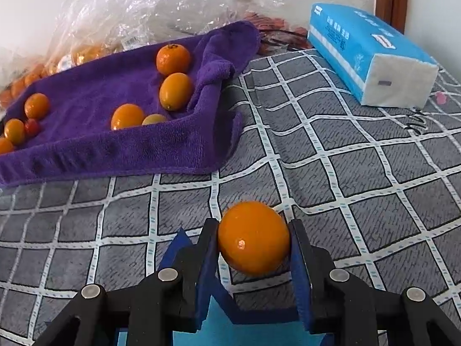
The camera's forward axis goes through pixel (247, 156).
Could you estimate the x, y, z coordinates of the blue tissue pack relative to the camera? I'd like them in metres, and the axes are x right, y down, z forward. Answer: (0.108, -0.078, 0.187)
